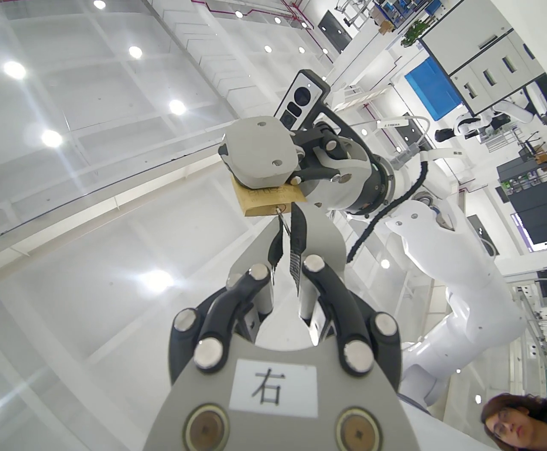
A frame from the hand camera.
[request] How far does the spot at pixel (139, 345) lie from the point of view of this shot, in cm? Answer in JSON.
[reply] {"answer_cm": 257}
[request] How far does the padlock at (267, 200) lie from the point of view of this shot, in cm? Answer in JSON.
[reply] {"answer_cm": 13}
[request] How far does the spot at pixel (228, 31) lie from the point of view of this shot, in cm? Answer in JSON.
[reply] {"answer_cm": 493}
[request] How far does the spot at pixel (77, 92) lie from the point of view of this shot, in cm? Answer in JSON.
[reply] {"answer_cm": 322}
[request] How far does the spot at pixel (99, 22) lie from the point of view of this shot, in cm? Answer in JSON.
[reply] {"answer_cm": 368}
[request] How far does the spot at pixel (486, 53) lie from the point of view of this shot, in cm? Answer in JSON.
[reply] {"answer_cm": 121}
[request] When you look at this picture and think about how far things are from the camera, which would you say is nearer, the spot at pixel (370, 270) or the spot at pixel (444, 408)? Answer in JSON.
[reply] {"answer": "spot at pixel (444, 408)"}
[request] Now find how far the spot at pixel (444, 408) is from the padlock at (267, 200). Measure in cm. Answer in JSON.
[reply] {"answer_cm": 482}
